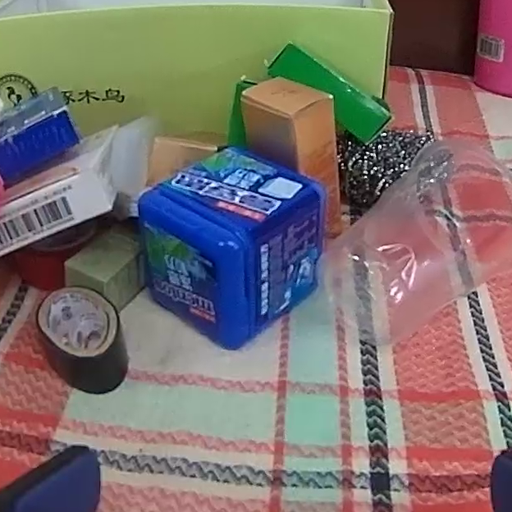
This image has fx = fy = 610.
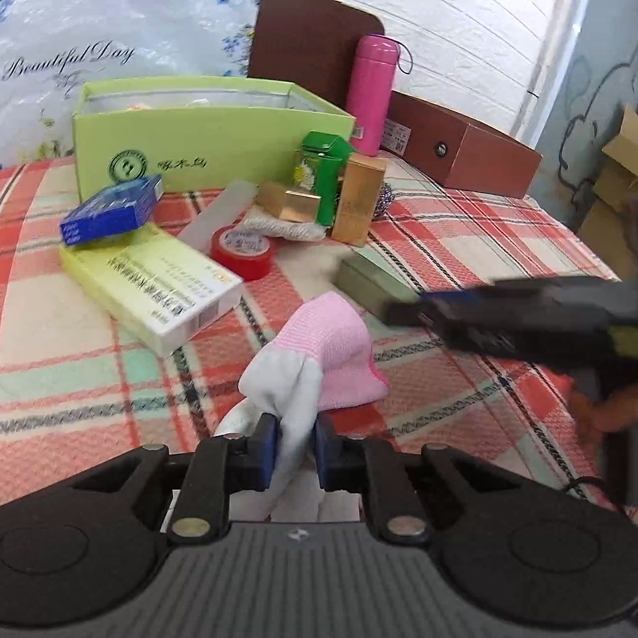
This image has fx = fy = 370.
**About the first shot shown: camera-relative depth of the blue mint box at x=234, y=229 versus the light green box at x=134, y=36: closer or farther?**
closer

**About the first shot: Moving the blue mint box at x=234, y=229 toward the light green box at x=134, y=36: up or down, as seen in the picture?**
up

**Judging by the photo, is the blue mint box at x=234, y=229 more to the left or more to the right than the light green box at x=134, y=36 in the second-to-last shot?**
right

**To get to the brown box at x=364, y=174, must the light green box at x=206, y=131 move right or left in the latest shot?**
right

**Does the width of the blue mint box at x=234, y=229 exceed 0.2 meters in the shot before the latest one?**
no

